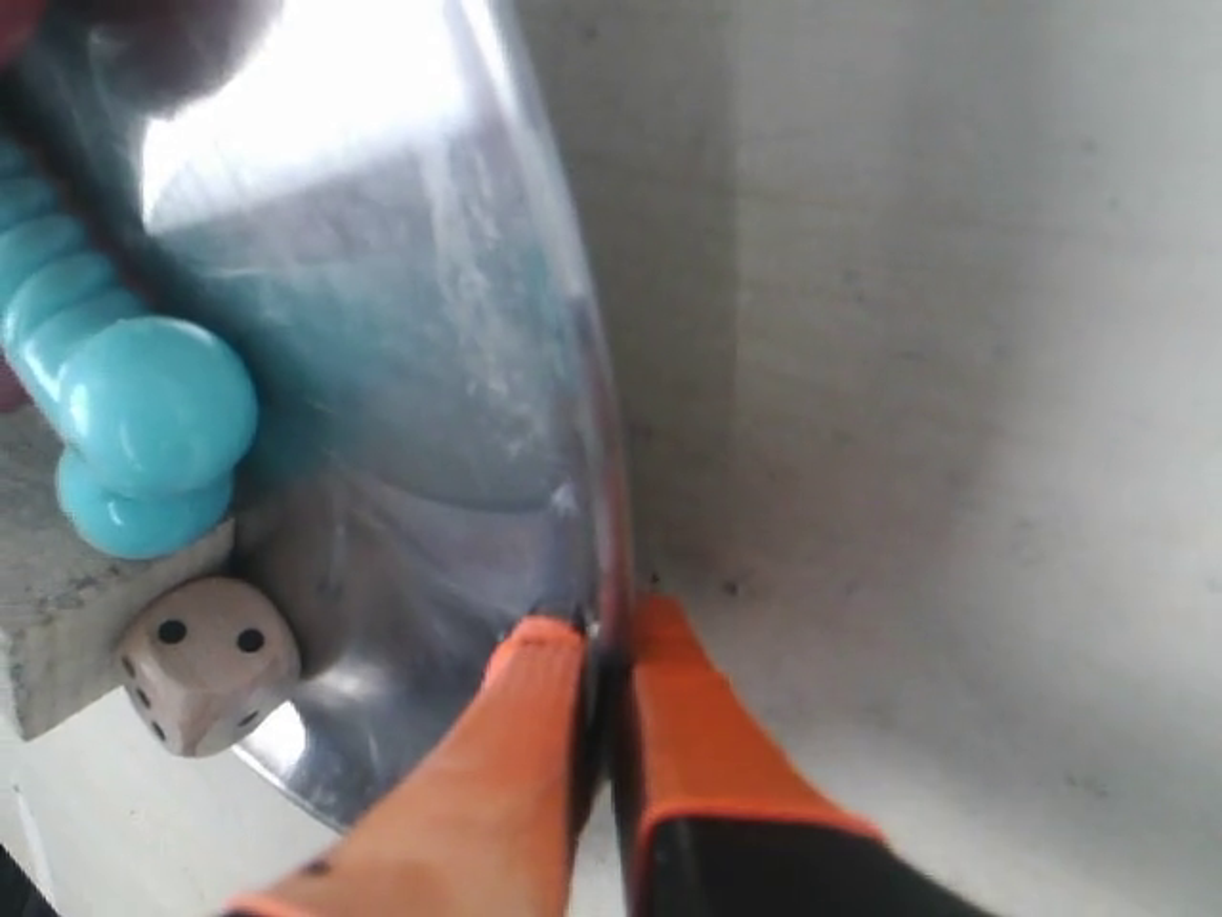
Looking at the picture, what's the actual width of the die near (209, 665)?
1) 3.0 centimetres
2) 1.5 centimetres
1) 3.0 centimetres
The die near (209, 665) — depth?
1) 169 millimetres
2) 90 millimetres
1) 169 millimetres
